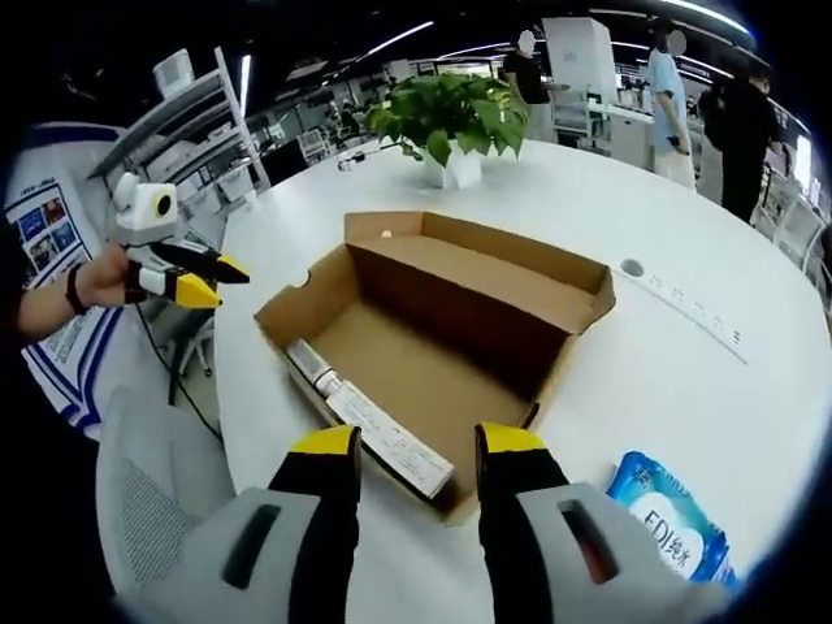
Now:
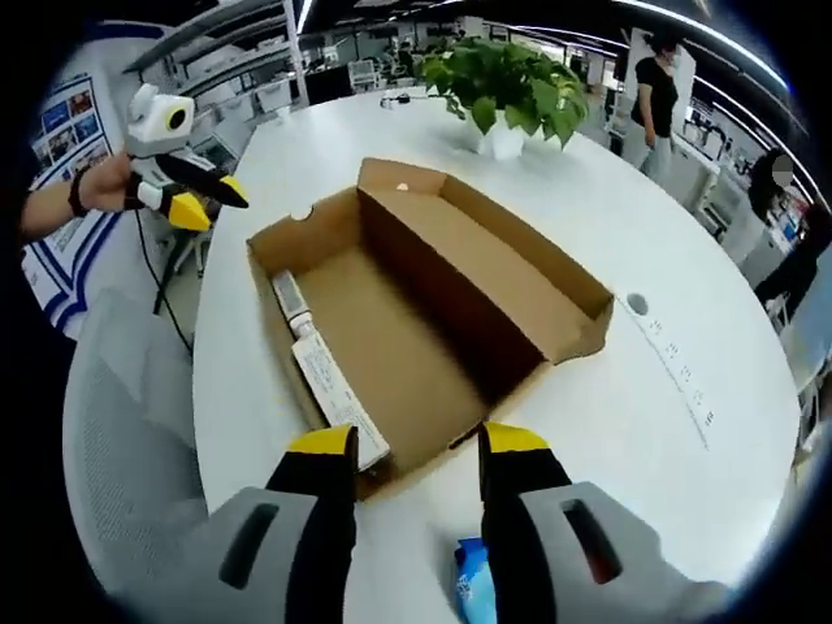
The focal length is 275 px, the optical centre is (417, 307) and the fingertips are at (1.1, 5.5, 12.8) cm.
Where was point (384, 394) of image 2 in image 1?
[432, 420]
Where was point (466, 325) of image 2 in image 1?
[486, 340]
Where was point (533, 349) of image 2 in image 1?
[555, 330]
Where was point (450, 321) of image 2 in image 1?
[470, 342]
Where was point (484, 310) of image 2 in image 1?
[499, 315]
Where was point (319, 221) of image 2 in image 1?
[317, 284]
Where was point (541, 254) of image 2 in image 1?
[533, 255]
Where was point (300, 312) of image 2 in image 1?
[324, 372]
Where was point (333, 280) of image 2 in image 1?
[344, 337]
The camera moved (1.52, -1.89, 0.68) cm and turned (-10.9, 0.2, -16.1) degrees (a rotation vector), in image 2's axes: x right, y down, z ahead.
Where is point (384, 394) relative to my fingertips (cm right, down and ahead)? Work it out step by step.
In image 1: (432, 420)
Lens distortion: too large to triangulate
Depth by eye ≈ 24.4 cm
Right of the camera ≈ -3.0 cm
Down from the camera ≈ 8.1 cm
Offset = (right, down, depth) − fingertips = (-3.0, 8.1, 24.4) − (1.1, 5.5, 12.8) = (-4.1, 2.6, 11.6) cm
Between the fingers? no
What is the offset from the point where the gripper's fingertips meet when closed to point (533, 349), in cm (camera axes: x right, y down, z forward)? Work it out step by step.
In image 1: (555, 330)
Lens distortion: too large to triangulate
Depth by eye ≈ 17.8 cm
Right of the camera ≈ 8.1 cm
Down from the camera ≈ 2.9 cm
Offset = (right, down, depth) − fingertips = (8.1, 2.9, 17.8) − (1.1, 5.5, 12.8) = (7.0, -2.6, 5.0) cm
Between the fingers? no
